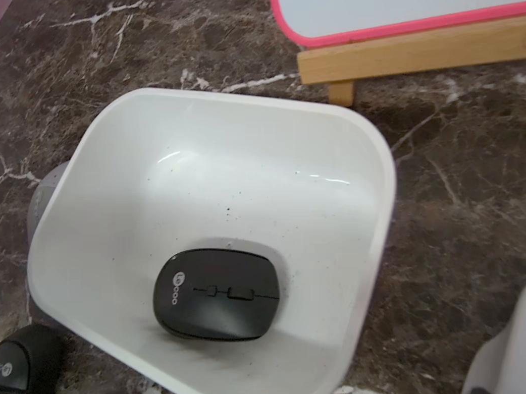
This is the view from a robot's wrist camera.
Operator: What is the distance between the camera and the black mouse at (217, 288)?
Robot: About 22.9 cm from the camera.
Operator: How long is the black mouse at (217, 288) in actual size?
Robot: I'd guess 8.9 cm.
